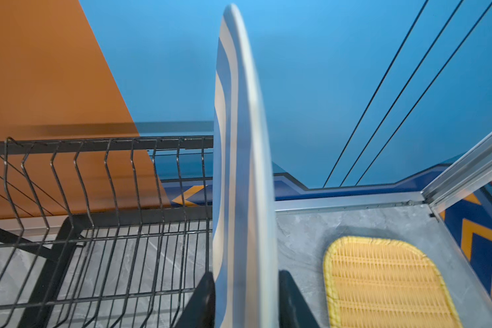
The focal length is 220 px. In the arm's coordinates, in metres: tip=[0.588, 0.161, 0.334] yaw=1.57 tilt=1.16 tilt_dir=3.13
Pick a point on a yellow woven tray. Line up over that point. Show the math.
Yellow woven tray: pixel (390, 296)
Spot straight below the gripper: (248, 283)
Gap right in the picture ≈ 0.245 m
Gap up in the picture ≈ 0.052 m (measured parallel to the ground, though from here the point appears below the landing spot)
Picture right, in the arm's axes = (cos(yaw), sin(yaw)) = (cos(1.57), sin(1.57)) = (0.001, 1.000)
Picture up, in the arm's axes = (-sin(yaw), cos(yaw)) = (-1.000, 0.001)
Move = gap right * picture right + gap up * picture up = 0.245 * (0.001, 1.000) + 0.052 * (-1.000, 0.001) = (-0.052, 0.245) m
Target = tip + move = (0.588, 0.161) + (-0.052, 0.245) = (0.536, 0.406) m
Distance to move = sqrt((-0.052)^2 + 0.245^2) = 0.250 m
Already lined up (within 0.02 m)? 0.250 >= 0.02, so no
